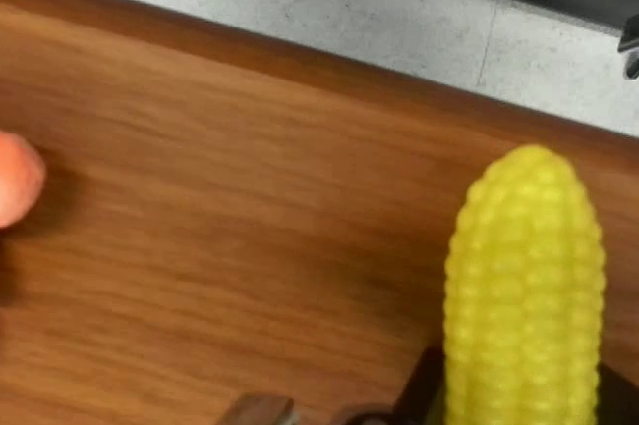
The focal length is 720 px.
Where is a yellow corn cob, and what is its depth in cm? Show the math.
Location: (525, 282)
Edge pixels: (444, 342), (597, 348)
Size in pixels = sqrt((597 - 444)**2 + (348 - 342)**2) = 153 px
Actual size ~ 3.0 cm
Distance from the camera = focal length * actual size / size in pixels = 720 * 3.0 / 153 = 14.1 cm
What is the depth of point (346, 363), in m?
0.177
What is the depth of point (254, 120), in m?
0.163
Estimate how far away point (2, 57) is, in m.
0.161
